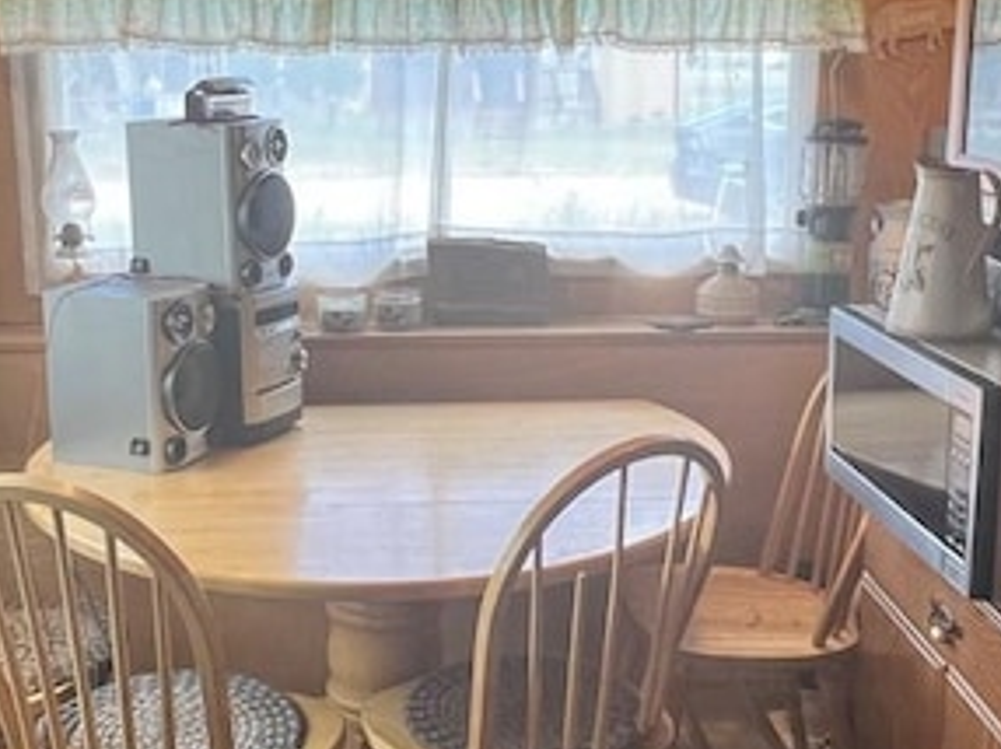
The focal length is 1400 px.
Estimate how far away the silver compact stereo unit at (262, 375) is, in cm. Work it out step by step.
Opposite edges: (260, 288), (261, 442)
Physical size: about 29.1 cm
Apparent size = sqrt((261 - 260)^2 + (442 - 288)^2) = 154 px
Distance = focal length * physical size / apparent size = 1400 * 29.1 / 154 = 264.5 cm
